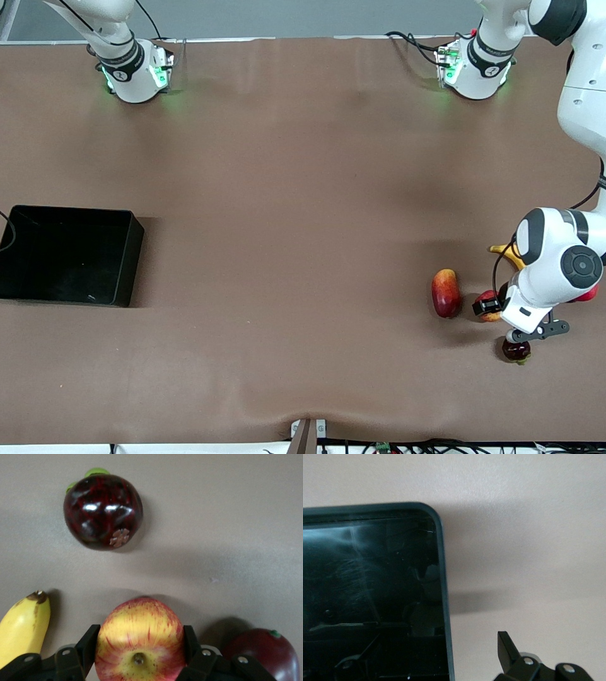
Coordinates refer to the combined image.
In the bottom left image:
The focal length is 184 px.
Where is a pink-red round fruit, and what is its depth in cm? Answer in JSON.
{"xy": [265, 653], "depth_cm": 14.4}
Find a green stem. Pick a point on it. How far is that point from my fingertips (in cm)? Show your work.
Where the fingertips would meet: pixel (141, 638), depth ~ 16.4 cm
Green stem: pixel (97, 471), depth ~ 13.8 cm
Ahead = object depth - fingertip depth = 13.8 - 16.4 = -2.6 cm
Right of the fingertips ~ -3.2 cm
Down from the fingertips ~ -13.7 cm
Distance = sqrt(ahead**2 + right**2 + down**2) = sqrt((-2.6)**2 + (-3.2)**2 + (-13.7)**2) = 14.3 cm
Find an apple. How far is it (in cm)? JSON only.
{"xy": [139, 640], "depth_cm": 12.1}
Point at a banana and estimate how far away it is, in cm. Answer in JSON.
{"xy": [22, 633], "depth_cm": 15.6}
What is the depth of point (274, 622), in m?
0.189
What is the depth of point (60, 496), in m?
0.174
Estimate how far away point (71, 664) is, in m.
0.096
